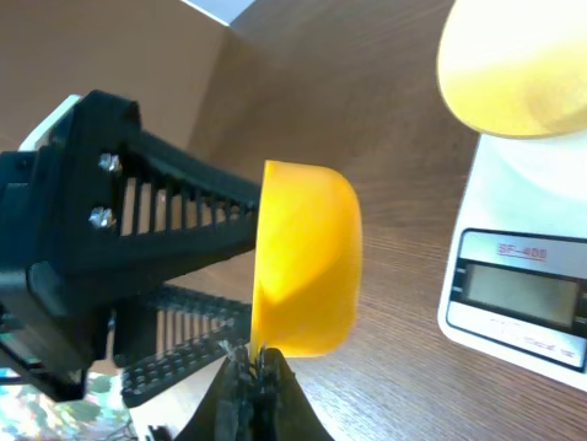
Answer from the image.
**After exchanging the two side halves of this picture, would the left half contain the display? Format: JSON**
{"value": "yes"}

**From which side should air be blown at the display to move it away from the photo's middle, left or right? Format: JSON**
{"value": "left"}

**Nudging the scale seen at (x=549, y=305) so it sits further from the image's vertical centre line means moving it which way, left or right? Format: JSON**
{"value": "right"}

